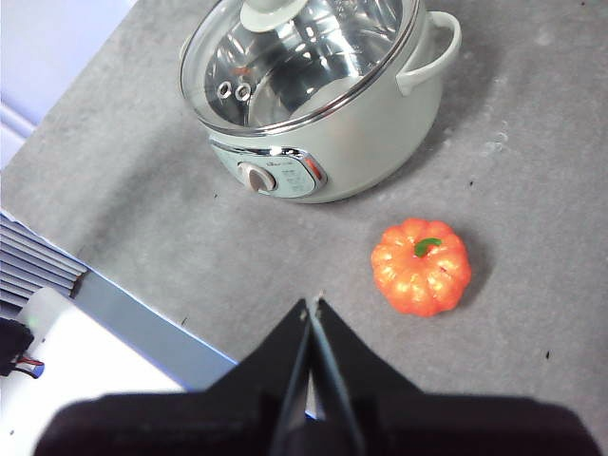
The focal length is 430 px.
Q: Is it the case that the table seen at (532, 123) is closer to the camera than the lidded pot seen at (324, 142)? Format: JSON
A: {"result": false}
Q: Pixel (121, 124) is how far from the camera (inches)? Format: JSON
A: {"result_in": 27.3}
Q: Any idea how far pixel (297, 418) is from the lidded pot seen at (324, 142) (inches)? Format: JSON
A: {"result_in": 11.2}
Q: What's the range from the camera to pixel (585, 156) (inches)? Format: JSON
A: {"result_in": 15.0}
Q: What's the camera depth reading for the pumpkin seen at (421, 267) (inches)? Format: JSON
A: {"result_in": 13.4}
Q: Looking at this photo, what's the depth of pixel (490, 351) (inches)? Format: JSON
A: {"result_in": 13.4}
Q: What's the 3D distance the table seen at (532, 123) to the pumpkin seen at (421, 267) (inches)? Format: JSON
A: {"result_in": 7.8}
